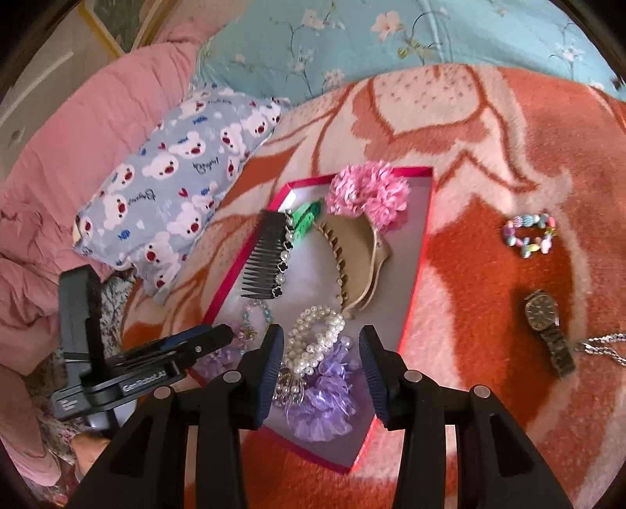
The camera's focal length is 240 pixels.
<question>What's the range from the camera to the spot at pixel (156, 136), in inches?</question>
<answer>14.9 in</answer>
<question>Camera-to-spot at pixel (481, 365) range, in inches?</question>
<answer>5.4 in</answer>
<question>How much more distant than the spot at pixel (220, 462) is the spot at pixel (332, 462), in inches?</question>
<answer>3.2 in</answer>
